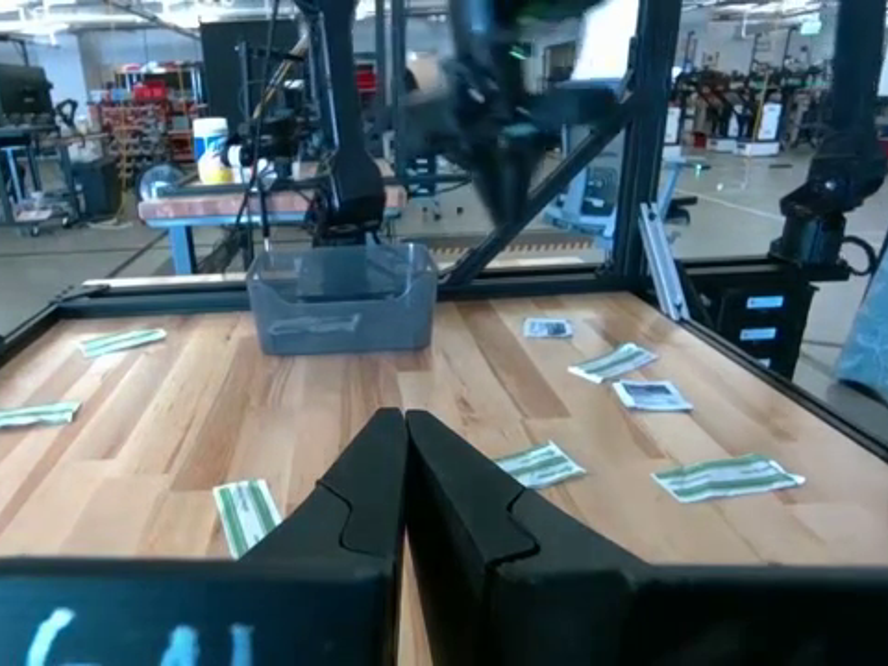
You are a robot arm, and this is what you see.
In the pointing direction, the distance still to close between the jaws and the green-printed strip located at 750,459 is 269 millimeters.
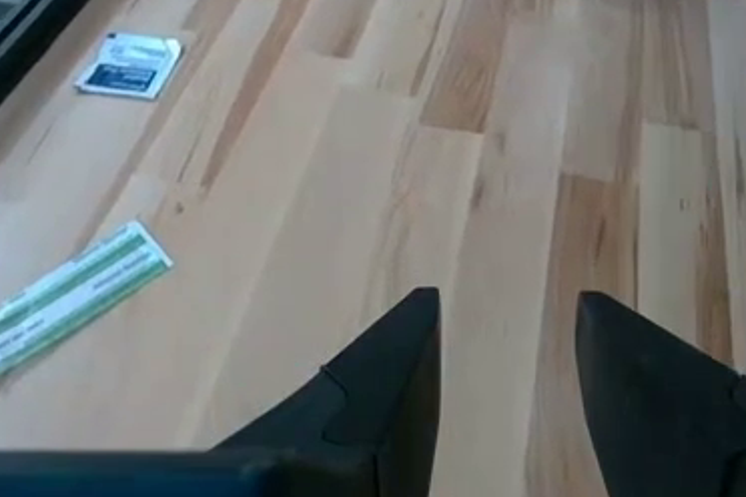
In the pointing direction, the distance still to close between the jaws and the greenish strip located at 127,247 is 198 millimeters.
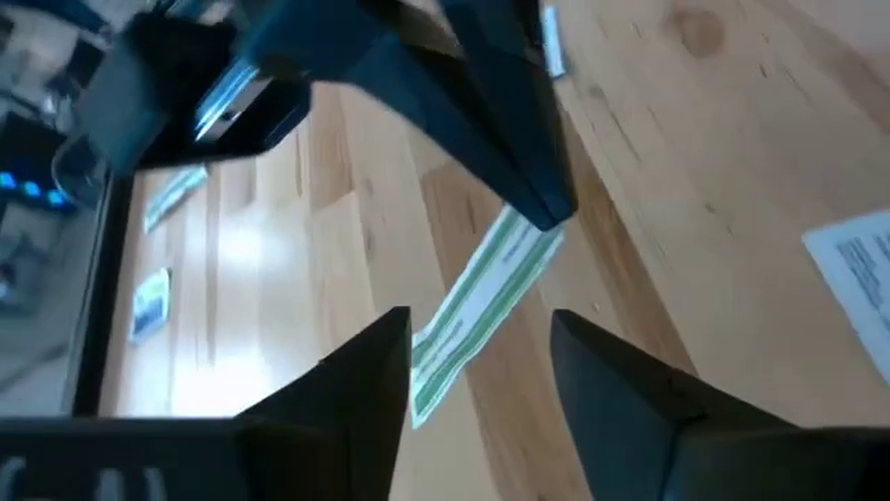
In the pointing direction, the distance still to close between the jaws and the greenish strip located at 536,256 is 21 millimeters.
